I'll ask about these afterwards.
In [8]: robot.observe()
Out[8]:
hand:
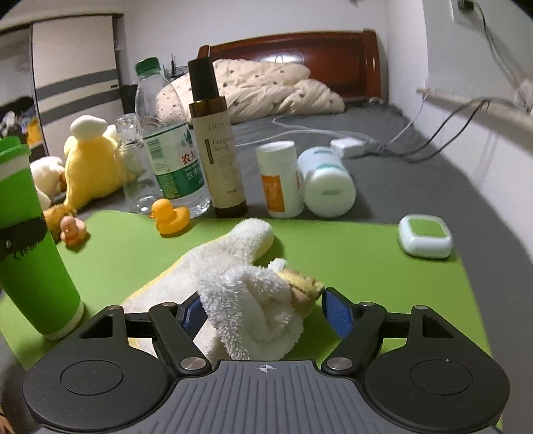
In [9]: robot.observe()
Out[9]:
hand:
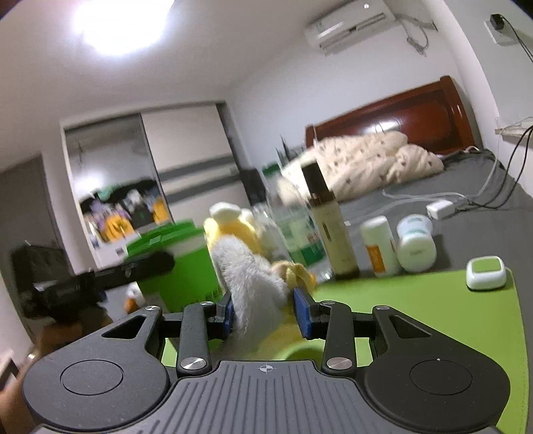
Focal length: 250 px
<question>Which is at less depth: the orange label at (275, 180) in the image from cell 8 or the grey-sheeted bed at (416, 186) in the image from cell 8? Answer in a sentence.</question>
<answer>The orange label is closest.</answer>
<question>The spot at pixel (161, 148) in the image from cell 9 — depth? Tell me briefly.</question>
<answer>Roughly 229cm.</answer>
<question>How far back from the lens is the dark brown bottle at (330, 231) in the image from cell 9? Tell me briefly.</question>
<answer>Somewhere near 37cm.</answer>
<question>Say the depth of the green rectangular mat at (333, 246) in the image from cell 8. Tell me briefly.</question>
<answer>23cm or so.</answer>
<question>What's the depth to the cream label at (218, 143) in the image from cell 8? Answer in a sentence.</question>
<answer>It's 26cm away.</answer>
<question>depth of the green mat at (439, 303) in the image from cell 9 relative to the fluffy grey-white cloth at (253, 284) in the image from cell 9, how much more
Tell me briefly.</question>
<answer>Roughly 10cm.</answer>
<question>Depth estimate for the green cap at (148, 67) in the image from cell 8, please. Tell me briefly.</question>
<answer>Depth: 23cm.</answer>
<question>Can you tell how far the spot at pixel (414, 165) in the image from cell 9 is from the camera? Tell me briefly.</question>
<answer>Looks like 94cm.</answer>
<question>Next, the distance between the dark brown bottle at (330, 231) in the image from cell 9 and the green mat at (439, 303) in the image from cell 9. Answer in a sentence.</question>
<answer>That's roughly 20cm.</answer>
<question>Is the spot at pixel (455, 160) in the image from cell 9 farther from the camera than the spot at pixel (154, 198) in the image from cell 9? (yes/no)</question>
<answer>No</answer>
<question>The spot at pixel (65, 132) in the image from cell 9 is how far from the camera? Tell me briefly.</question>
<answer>Roughly 162cm.</answer>
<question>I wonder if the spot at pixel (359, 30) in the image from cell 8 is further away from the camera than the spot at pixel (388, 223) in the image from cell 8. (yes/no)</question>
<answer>Yes</answer>
